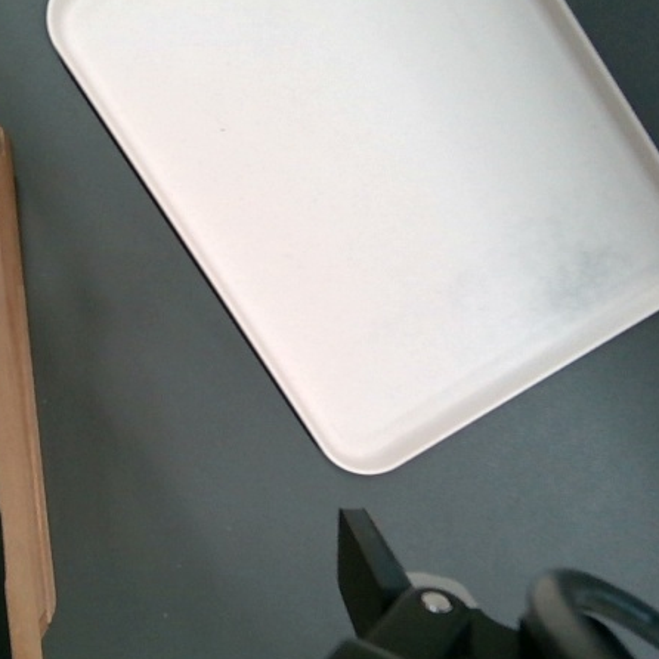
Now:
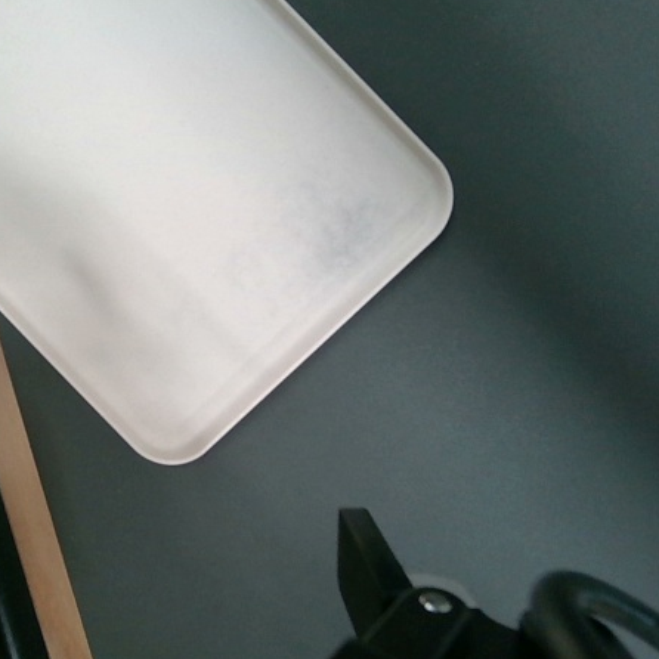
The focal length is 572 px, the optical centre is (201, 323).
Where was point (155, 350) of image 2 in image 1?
[361, 356]
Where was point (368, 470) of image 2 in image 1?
[548, 513]
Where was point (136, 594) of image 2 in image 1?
[282, 597]
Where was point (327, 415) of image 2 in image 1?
[519, 452]
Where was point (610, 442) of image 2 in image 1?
out of view
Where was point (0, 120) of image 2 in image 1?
[251, 91]
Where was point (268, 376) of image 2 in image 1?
[470, 402]
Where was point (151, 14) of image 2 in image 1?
[433, 16]
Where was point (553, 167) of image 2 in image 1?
out of view
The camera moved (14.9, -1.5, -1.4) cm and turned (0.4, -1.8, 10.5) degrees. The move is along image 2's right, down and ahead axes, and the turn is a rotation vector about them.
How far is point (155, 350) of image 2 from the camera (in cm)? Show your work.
Match in image 1: (361, 356)
Lens distortion: small
Corrected for the turn = (361, 356) rotated by (-0.4, 1.8, -10.5) degrees = (384, 329)
Parallax in x = 384 - 155 = 229 px
Pixels from centre = 384 - 201 = 183 px
Depth = (focal length · move right - pixels from centre · move ahead) / parallax = (572 · 14.9 - 183 · (-1.4)) / 229 = (8522.8 - (-256.2)) / 229 = 8779 / 229 = 38.3 cm
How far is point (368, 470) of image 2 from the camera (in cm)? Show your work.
Match in image 1: (548, 513)
Lens distortion: small
Corrected for the turn = (548, 513) rotated by (-0.4, 1.8, -10.5) degrees = (604, 452)
Parallax in x = 604 - 368 = 236 px
Pixels from centre = 604 - 201 = 403 px
Depth = (focal length · move right - pixels from centre · move ahead) / parallax = (572 · 14.9 - 403 · (-1.4)) / 236 = (8522.8 - (-564.2)) / 236 = 9087 / 236 = 38.5 cm
